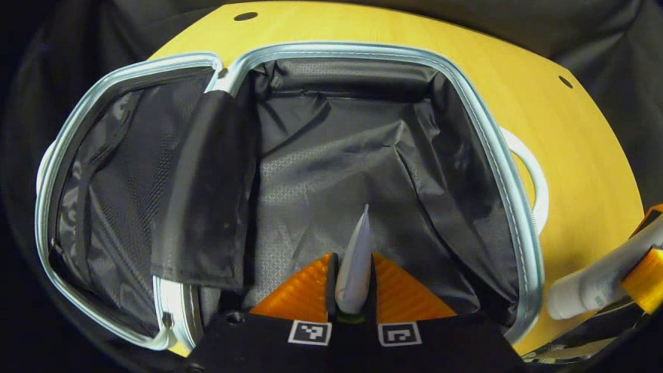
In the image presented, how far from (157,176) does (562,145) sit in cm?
55.7

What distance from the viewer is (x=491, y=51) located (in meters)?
0.38

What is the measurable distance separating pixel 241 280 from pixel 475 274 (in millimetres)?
173

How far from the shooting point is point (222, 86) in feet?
0.58

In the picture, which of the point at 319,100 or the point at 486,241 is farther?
the point at 319,100

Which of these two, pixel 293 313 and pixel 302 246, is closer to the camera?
pixel 293 313

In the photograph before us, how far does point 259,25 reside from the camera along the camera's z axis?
359 millimetres

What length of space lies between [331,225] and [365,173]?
0.06 metres

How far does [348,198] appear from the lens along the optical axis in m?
0.20

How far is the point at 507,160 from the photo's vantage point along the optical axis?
147mm

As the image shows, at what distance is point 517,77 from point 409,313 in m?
0.53

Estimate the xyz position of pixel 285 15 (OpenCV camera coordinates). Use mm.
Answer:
(-110, -402, 381)

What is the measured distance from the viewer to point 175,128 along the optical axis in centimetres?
19.6

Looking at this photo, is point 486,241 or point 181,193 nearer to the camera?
point 181,193

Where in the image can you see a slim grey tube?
(354,259)

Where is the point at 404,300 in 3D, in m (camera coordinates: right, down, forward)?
(0.030, 0.057, 0.090)

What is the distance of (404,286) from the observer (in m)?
0.10

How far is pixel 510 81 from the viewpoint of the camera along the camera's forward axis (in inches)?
12.87

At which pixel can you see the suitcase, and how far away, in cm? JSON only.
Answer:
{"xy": [297, 172], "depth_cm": 21.0}

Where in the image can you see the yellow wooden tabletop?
[575,136]
